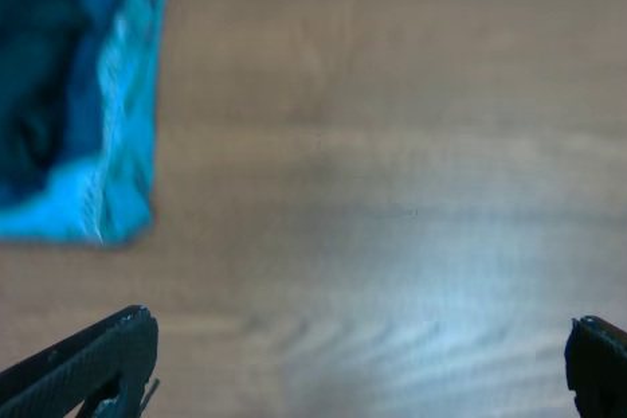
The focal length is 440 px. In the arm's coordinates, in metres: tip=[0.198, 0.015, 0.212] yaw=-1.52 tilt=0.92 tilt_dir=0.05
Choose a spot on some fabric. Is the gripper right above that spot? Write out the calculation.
Fabric: pixel (90, 209)
Spot straight below the gripper: (362, 373)
Error right in the image ≈ -0.199 m
Error up in the image ≈ 0.106 m
Image right, in the arm's axes = (cos(yaw), sin(yaw)) = (cos(-1.52), sin(-1.52)) = (0.051, -0.999)
Image up, in the arm's axes = (-sin(yaw), cos(yaw)) = (0.999, 0.051)
Move = error right × image right + error up × image up = -0.199 × (0.051, -0.999) + 0.106 × (0.999, 0.051) = (0.096, 0.204) m
New position = tip + move = (0.198, 0.015) + (0.096, 0.204) = (0.294, 0.219) m
Length of the move = √(0.096² + 0.204²) = 0.225 m
Lined up (within 0.02 m)? 0.225 ≥ 0.02, so no
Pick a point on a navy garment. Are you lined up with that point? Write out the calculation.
Navy garment: pixel (2, 194)
Spot straight below the gripper: (362, 373)
Error right in the image ≈ -0.256 m
Error up in the image ≈ 0.111 m
Image right, in the arm's axes = (cos(yaw), sin(yaw)) = (cos(-1.52), sin(-1.52)) = (0.051, -0.999)
Image up, in the arm's axes = (-sin(yaw), cos(yaw)) = (0.999, 0.051)
Move = error right × image right + error up × image up = -0.256 × (0.051, -0.999) + 0.111 × (0.999, 0.051) = (0.098, 0.261) m
New position = tip + move = (0.198, 0.015) + (0.098, 0.261) = (0.296, 0.276) m
Length of the move = √(0.098² + 0.261²) = 0.279 m
Lined up (within 0.02 m)? 0.279 ≥ 0.02, so no
